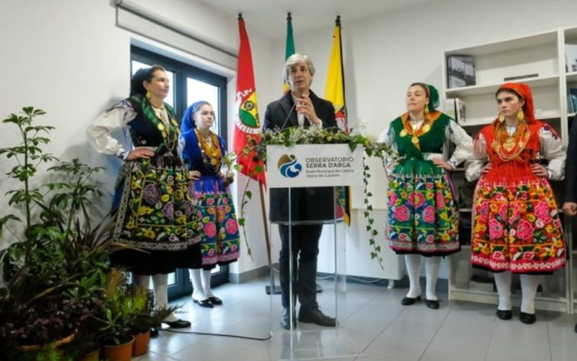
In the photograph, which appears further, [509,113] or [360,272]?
[360,272]

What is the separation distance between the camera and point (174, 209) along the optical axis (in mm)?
2229

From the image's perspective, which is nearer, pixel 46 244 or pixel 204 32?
pixel 46 244

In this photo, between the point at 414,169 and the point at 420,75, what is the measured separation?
3.62 ft

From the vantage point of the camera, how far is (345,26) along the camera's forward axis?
373 centimetres

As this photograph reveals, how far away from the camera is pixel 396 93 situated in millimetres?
3473

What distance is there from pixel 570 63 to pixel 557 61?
13 centimetres

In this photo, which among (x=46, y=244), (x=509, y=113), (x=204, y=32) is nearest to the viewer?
(x=46, y=244)

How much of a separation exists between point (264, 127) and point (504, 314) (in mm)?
1919

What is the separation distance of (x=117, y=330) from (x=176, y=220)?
2.10 ft

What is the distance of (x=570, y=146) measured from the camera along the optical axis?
92.0 inches

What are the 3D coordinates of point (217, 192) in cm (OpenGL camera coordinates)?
(-52, -9, -281)

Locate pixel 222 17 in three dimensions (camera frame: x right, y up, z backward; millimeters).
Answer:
(-590, 1454, -3432)

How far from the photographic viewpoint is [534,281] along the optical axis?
243 centimetres

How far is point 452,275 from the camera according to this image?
2926mm

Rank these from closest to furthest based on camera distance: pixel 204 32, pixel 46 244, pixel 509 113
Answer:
pixel 46 244 → pixel 509 113 → pixel 204 32

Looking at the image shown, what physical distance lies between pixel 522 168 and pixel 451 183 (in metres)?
0.46

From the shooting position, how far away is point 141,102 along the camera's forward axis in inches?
88.6

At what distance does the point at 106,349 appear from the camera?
5.98 ft

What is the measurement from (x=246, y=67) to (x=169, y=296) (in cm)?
208

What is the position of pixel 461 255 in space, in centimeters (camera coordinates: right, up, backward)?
(142, -62, -317)

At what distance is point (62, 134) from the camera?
2.21 m

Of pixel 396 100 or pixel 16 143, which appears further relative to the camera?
pixel 396 100
